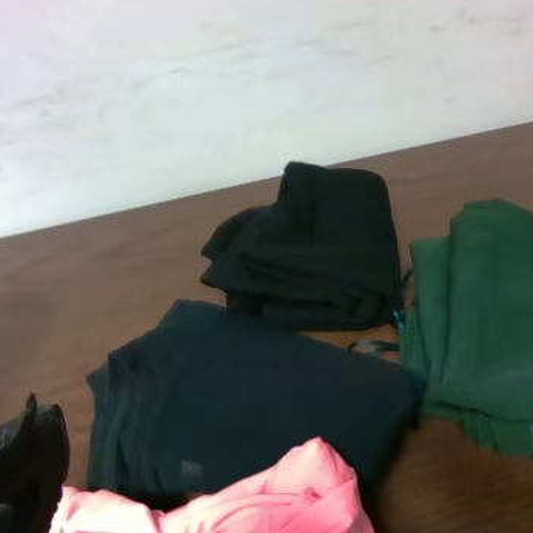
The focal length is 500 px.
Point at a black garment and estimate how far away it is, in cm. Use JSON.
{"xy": [304, 268], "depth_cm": 34.4}
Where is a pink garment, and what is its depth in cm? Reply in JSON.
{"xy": [290, 506], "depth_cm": 20.6}
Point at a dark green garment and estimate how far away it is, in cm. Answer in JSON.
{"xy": [529, 342], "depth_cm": 26.2}
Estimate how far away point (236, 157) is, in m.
0.610
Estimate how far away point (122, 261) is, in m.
0.506
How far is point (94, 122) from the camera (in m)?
0.562
